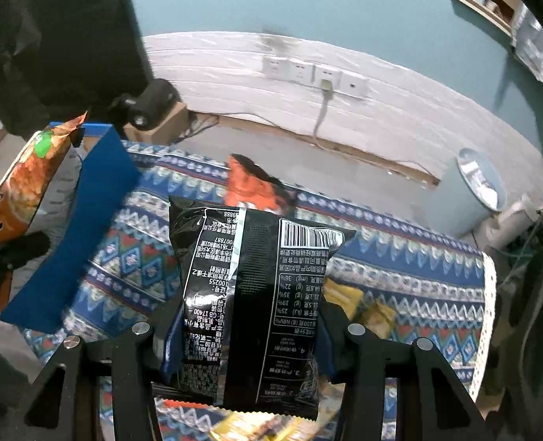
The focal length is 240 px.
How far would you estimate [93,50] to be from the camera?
0.483m

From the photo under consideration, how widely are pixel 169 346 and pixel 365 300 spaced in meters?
0.278

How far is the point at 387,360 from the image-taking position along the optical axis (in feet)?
0.210

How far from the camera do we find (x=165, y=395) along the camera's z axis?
7.2cm

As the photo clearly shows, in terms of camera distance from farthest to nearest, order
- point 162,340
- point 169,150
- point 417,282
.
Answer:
point 169,150, point 417,282, point 162,340

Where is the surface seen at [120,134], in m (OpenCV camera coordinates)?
(-0.607, -0.356, 0.806)

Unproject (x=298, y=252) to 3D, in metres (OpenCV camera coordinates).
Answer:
(0.011, 0.013, 0.096)

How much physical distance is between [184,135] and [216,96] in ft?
0.699

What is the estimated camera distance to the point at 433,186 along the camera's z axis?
846 mm

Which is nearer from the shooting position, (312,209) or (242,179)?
(242,179)

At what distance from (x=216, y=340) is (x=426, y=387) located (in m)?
0.075

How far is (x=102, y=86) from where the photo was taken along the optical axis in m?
0.610

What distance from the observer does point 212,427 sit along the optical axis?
0.193m

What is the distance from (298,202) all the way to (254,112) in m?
0.692

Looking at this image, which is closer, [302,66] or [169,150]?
[169,150]

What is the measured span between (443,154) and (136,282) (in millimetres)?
986

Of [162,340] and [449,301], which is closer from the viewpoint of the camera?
[162,340]

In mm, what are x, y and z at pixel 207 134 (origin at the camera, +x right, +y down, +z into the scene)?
(-260, -359, 936)

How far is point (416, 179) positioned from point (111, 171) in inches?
39.66

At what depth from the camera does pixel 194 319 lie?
8.4cm

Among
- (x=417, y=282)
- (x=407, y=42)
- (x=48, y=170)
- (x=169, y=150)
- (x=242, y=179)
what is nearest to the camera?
(x=48, y=170)

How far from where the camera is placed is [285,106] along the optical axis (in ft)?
2.686

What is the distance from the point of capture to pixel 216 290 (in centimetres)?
8.8
